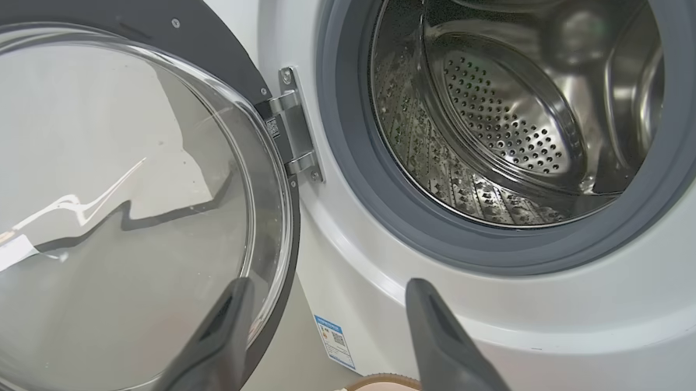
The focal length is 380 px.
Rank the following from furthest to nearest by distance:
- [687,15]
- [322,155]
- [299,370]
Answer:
[299,370] > [322,155] > [687,15]

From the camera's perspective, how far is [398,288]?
44.5cm

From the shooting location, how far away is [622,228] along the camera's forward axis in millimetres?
275

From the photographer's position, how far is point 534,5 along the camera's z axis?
1.638ft

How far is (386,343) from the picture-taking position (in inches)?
19.35

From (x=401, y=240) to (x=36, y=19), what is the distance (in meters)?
0.36

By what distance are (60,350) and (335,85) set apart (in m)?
0.33

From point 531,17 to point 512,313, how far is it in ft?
1.23

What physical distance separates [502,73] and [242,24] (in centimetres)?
36.8

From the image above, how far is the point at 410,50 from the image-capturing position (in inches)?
23.19

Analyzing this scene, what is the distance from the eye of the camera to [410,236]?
0.41 metres

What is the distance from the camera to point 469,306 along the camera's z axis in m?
0.40

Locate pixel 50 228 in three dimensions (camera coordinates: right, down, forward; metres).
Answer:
(-0.209, 0.023, 0.247)

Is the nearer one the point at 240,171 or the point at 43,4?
the point at 43,4

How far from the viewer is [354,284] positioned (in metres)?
0.48

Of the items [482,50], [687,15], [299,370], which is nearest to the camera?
[687,15]

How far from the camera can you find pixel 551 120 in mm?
575

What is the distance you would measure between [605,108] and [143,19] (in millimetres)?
548

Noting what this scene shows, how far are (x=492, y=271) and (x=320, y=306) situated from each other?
28.7 centimetres

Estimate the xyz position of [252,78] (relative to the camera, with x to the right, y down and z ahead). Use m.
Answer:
(-0.094, -0.115, 0.380)

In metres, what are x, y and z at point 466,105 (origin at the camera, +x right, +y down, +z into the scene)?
(0.182, -0.136, 0.611)

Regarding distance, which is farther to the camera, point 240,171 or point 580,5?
point 580,5

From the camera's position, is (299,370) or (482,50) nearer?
(482,50)
